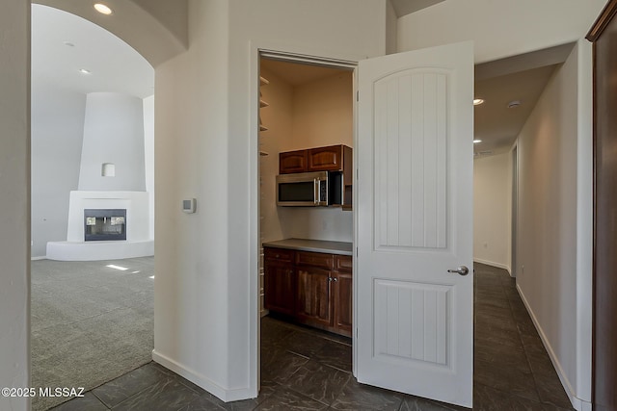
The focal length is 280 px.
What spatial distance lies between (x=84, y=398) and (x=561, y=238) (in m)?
3.59

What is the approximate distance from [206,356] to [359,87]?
2.20 m

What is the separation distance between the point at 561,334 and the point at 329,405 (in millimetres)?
1843

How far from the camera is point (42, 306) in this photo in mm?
3613

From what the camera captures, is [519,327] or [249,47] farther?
[519,327]

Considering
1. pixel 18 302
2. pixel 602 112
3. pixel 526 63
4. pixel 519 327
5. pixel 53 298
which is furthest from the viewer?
pixel 53 298

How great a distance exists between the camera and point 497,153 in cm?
611

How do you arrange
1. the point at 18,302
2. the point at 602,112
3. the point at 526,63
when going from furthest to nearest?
1. the point at 526,63
2. the point at 602,112
3. the point at 18,302

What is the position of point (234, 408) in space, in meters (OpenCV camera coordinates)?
(-0.47, 1.30, 1.80)

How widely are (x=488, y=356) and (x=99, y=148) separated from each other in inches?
360

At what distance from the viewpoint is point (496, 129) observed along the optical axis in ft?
14.4

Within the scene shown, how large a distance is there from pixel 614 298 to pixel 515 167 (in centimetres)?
450

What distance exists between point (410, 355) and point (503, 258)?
541cm

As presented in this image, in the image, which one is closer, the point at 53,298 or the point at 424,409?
the point at 424,409

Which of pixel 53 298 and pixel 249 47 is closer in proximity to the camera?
pixel 249 47

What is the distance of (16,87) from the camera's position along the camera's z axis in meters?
0.83

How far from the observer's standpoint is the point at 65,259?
6727 mm

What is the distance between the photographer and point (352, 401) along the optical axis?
1855 mm

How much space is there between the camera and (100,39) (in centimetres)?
458

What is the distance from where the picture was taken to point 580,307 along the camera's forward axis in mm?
1799

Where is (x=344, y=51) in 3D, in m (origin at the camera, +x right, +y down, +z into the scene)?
(0.26, -1.10, 2.02)

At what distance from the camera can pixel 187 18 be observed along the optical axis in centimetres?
207

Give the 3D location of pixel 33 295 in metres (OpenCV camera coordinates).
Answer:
(-3.94, 1.30, 4.04)
